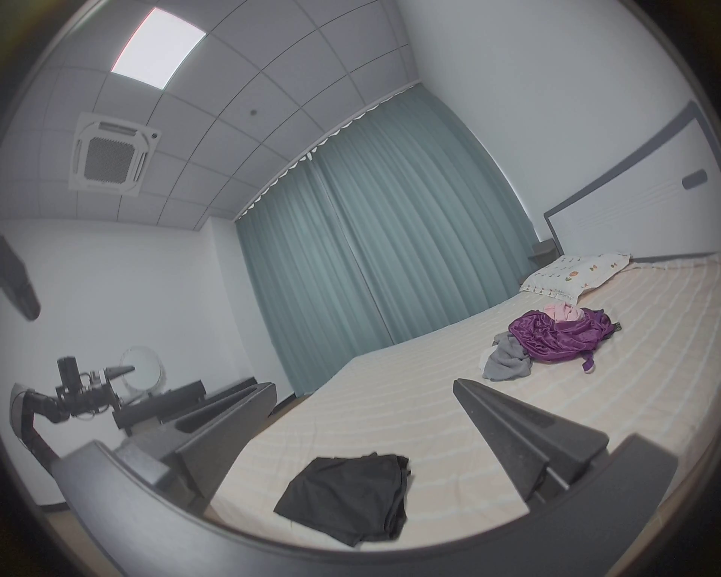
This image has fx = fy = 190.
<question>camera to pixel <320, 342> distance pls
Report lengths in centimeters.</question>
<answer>224.6</answer>
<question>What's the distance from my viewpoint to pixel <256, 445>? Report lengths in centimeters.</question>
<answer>63.4</answer>
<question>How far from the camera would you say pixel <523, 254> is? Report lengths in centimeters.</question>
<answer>141.5</answer>
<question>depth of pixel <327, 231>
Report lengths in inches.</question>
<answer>83.7</answer>
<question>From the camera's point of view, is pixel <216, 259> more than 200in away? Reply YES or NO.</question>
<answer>NO</answer>
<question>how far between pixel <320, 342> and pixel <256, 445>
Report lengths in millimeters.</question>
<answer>1612</answer>
